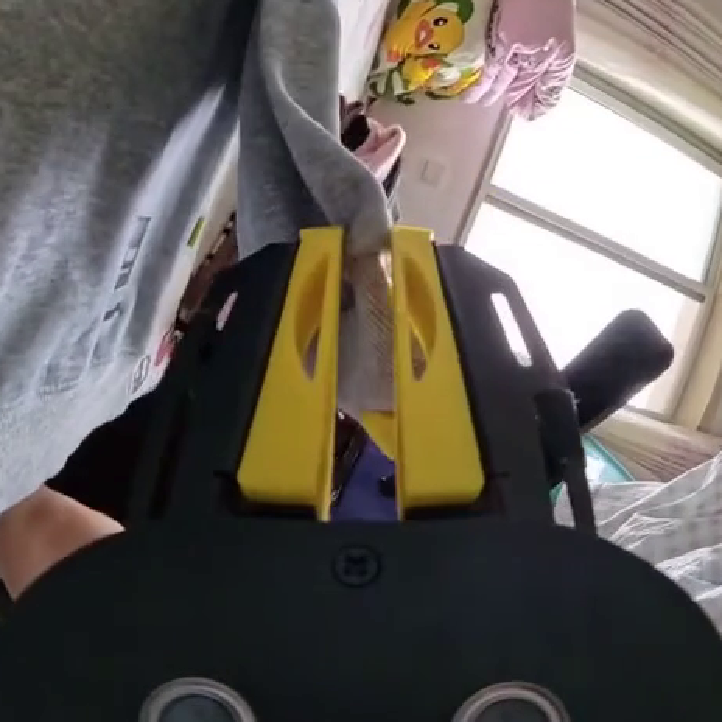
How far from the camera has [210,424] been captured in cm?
7.7

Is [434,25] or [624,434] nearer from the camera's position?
[434,25]

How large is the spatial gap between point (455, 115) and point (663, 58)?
1106mm

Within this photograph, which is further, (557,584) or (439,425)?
(439,425)

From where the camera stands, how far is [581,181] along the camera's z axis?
187.4 centimetres

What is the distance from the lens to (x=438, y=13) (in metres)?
0.887

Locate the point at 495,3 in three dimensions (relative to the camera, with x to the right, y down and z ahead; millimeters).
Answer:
(394, -976, 907)

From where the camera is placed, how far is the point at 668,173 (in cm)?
189.3

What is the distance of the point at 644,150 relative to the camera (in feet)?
6.072

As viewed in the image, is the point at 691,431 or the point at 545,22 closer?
the point at 545,22

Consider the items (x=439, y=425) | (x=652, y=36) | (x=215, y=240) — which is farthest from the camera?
(x=652, y=36)

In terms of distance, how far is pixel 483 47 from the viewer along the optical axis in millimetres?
958

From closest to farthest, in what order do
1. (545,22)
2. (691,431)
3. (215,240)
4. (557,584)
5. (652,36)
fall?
(557,584) < (215,240) < (545,22) < (652,36) < (691,431)

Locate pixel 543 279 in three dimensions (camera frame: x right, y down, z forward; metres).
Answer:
(0.885, -0.359, 1.983)

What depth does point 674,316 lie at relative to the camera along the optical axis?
209.7cm

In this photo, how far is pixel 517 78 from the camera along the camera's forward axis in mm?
1114

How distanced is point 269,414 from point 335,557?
0.099 ft

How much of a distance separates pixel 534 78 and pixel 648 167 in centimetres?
130.4

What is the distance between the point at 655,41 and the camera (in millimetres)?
1350

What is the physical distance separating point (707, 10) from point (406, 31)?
6.216 feet

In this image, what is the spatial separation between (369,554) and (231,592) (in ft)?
0.062

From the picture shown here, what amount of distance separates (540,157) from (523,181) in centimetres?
15.6

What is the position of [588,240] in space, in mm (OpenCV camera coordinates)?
(1132, -537, 1925)
